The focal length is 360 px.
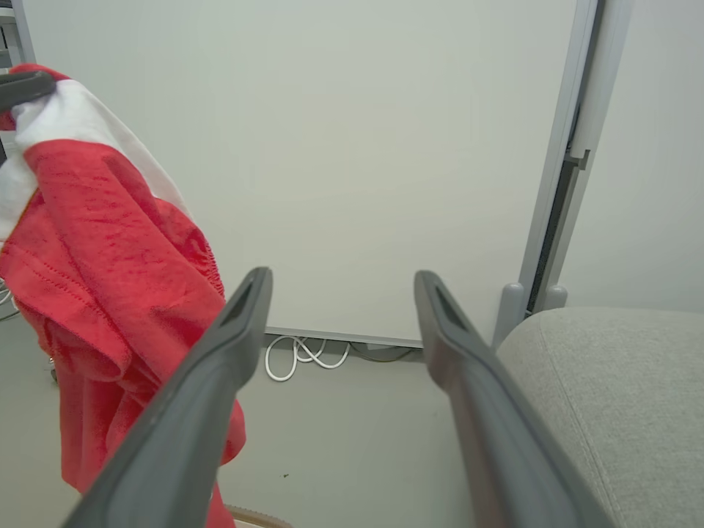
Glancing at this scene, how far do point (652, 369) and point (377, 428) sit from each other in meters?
0.484

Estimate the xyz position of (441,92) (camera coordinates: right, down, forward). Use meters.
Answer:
(0.148, -0.283, 0.588)

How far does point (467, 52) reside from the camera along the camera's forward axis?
0.558 meters

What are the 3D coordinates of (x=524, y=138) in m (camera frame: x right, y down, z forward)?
(0.291, -0.212, 0.602)

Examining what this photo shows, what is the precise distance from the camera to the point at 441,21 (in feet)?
1.789

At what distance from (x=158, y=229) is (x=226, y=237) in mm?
620

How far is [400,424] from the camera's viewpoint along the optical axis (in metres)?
0.702

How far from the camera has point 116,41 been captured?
2.036 ft

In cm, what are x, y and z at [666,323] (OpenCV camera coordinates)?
(35.9, 6.8, 40.2)

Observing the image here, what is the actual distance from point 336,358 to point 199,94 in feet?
2.081

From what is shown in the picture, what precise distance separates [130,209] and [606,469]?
354mm

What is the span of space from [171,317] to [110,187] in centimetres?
6.5

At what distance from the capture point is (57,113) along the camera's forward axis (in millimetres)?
159

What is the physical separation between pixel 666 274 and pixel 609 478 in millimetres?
595

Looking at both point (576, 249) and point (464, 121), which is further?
point (576, 249)

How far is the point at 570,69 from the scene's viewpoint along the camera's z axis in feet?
1.800

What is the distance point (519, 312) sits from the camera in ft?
2.443

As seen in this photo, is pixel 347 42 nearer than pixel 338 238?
Yes

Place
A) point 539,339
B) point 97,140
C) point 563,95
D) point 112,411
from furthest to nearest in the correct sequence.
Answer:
point 563,95 > point 539,339 > point 112,411 > point 97,140

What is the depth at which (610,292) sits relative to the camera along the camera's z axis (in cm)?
70.1

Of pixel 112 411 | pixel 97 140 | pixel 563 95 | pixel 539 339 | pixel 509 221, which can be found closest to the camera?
pixel 97 140

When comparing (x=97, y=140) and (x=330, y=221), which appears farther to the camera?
(x=330, y=221)

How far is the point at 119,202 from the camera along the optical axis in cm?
16.1
